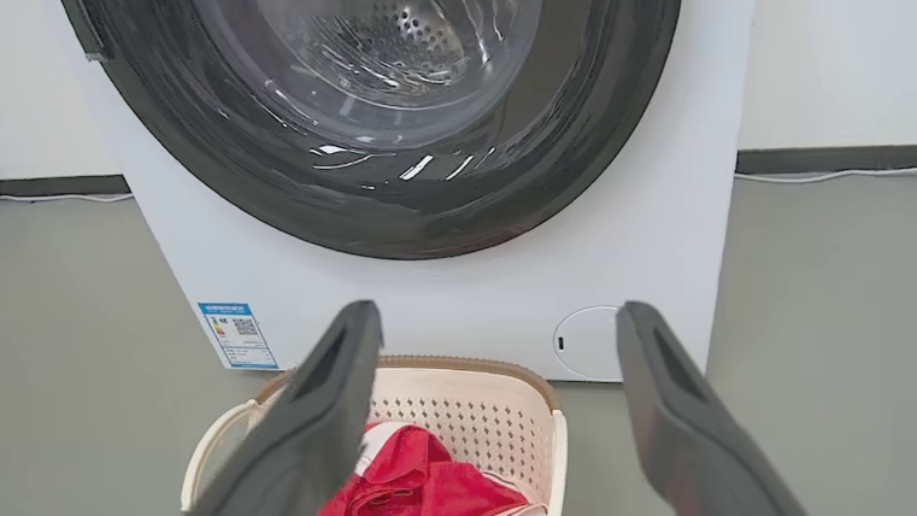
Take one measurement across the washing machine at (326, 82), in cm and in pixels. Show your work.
Physical span ≈ 63.7 cm
Opposite edges: (81, 82), (742, 82)
Apparent span = 742 - 81 = 661 px
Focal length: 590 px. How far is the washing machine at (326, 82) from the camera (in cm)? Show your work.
Depth = focal length × physical span / apparent span = 590 × 63.7 / 661 = 56.9 cm
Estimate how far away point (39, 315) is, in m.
1.045
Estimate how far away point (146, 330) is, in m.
0.966
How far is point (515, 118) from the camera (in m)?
0.547
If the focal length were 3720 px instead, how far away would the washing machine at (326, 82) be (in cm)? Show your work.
Depth = focal length × physical span / apparent span = 3720 × 63.7 / 661 = 358.5 cm
